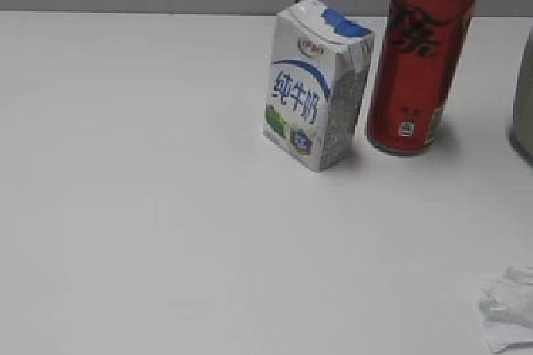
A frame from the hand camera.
(1) check: width of the milk carton < 15 cm? Write 1 for yes and 0 for no.
Solution: 1
(2) The milk carton — real length, in cm? A rough figure will do. Tell me briefly.
Solution: At its longest, the milk carton measures roughly 11 cm.
